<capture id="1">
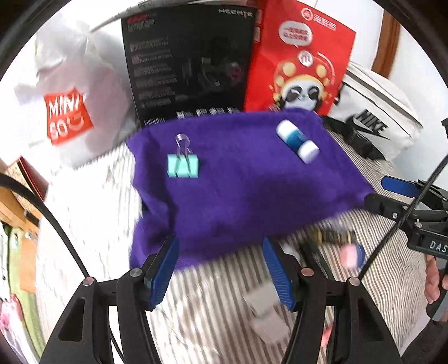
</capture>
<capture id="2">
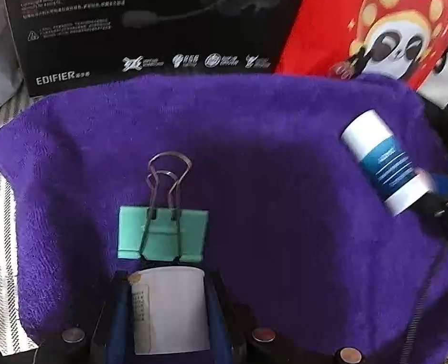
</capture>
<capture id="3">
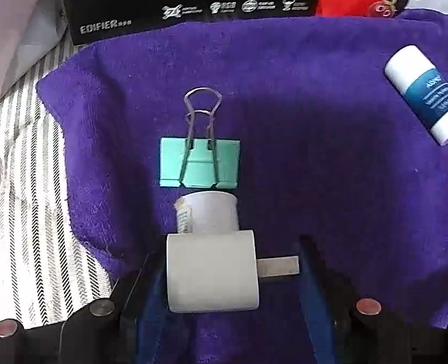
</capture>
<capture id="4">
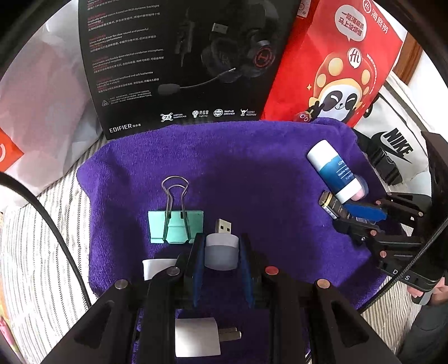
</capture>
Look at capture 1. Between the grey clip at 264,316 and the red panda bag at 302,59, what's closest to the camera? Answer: grey clip
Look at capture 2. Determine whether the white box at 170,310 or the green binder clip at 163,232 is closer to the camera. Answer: white box
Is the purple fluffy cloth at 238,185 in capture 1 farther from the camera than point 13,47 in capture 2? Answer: Yep
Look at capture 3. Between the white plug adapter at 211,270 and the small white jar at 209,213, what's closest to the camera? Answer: white plug adapter
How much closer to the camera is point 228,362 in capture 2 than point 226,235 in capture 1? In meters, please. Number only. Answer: 0.122
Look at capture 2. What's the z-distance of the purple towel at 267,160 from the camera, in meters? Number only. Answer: 0.193
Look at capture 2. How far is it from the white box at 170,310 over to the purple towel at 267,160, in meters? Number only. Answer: 0.125
